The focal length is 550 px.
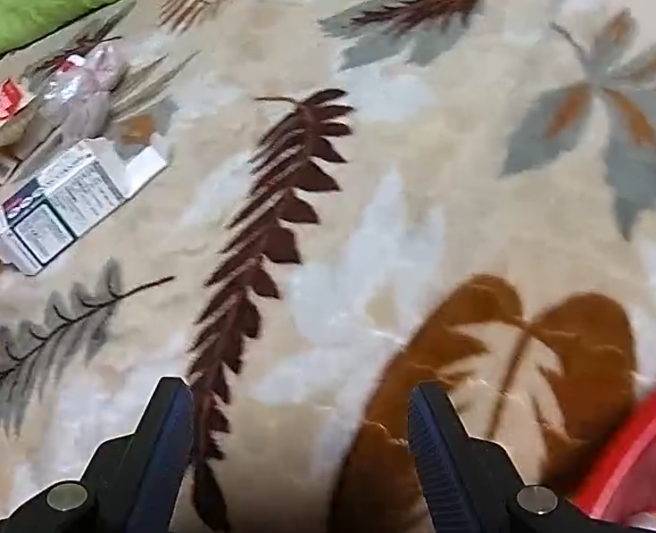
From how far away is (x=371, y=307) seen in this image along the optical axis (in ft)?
0.722

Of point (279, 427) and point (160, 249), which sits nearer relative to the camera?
point (279, 427)

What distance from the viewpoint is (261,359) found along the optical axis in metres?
0.223

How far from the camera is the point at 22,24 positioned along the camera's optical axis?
552mm

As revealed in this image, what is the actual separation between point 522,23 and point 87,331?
30.7 centimetres

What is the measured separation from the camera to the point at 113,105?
1.295 ft

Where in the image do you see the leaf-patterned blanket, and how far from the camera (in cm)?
(486, 187), 23.3 cm

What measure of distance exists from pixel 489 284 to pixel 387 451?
0.075 meters

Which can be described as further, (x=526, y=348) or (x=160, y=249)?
(x=160, y=249)

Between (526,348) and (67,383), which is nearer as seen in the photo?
(526,348)

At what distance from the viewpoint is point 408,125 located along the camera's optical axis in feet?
0.895

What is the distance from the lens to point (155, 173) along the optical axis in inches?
12.54

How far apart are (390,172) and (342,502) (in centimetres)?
14.8

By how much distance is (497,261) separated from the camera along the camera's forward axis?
0.214 metres

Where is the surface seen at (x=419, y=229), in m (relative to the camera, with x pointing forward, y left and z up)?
(0.233, -0.039, 0.016)

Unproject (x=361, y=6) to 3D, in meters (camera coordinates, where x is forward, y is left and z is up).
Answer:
(0.372, -0.027, 0.191)

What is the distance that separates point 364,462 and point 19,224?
0.754 ft

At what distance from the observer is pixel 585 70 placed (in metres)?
0.259
